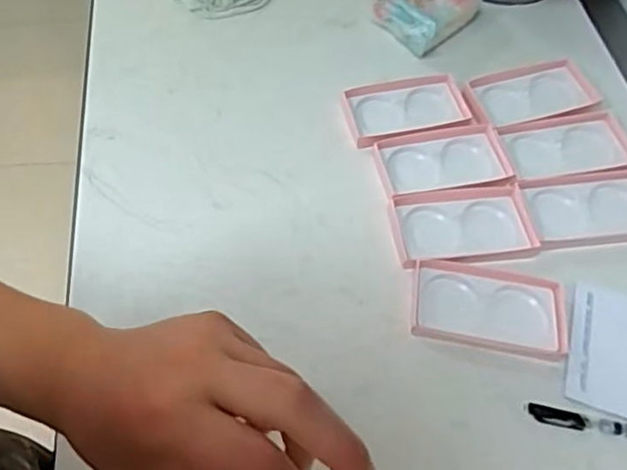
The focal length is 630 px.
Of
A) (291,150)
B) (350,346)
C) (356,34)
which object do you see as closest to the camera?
(350,346)

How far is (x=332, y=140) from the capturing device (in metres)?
0.791

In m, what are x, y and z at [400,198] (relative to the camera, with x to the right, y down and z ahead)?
(0.096, -0.046, 0.754)

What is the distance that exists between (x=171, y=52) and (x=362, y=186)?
0.358 meters

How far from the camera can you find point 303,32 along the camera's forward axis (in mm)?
880

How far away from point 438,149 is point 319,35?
24.2cm

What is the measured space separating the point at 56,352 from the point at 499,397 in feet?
1.631

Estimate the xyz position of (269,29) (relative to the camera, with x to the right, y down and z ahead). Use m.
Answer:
(-0.065, -0.300, 0.888)

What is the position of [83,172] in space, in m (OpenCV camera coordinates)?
(-0.288, -0.078, 0.745)

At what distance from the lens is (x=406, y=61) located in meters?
0.868

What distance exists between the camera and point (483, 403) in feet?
2.237

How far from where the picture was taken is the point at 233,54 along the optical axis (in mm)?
868

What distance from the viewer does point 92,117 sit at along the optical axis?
0.784m

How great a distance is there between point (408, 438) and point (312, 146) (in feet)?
1.114

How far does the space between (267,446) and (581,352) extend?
0.533 m

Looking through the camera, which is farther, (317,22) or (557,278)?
(317,22)

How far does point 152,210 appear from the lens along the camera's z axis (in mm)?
733

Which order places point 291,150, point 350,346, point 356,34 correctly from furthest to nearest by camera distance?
point 356,34
point 291,150
point 350,346

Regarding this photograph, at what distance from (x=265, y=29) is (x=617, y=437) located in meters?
0.630

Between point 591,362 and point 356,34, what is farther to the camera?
point 356,34

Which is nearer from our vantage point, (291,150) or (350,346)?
(350,346)

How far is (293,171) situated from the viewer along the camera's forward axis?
29.97 inches

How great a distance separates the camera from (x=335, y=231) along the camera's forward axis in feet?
2.393
